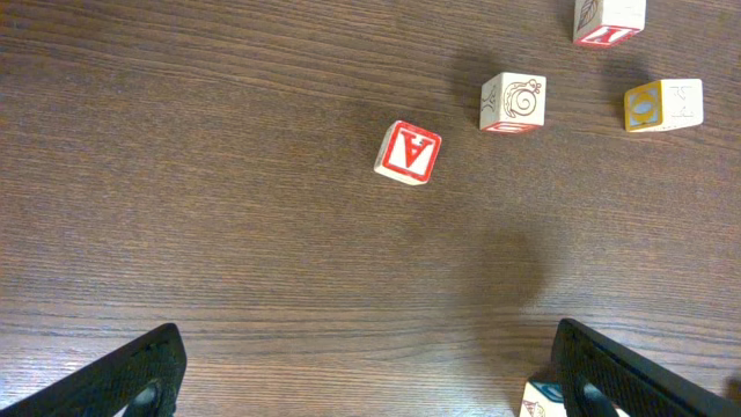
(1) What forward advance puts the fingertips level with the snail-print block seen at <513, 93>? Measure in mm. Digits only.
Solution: 170
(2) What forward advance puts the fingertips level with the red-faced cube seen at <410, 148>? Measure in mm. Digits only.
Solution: 146
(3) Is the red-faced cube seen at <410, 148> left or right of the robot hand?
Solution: right
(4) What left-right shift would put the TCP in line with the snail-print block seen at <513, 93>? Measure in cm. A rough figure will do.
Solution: 9 right
